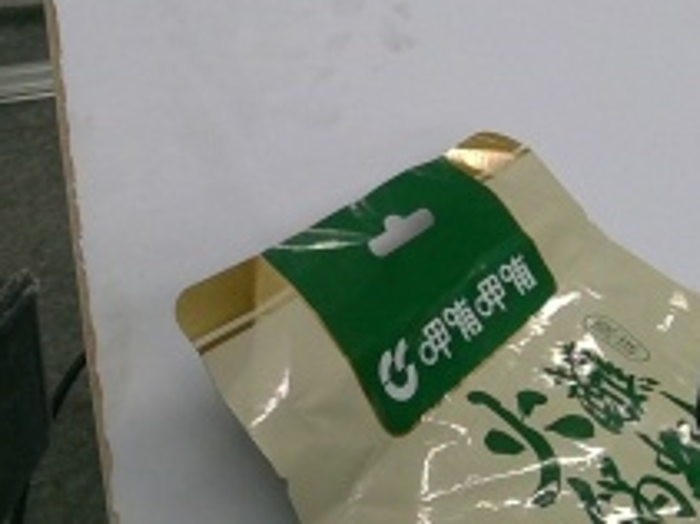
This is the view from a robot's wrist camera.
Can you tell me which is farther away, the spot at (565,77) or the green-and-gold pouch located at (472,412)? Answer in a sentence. It's the spot at (565,77).
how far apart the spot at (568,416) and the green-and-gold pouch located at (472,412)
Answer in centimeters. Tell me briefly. roughly 2.3 centimetres
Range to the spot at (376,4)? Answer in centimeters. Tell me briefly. Somewhere near 28.6 centimetres.
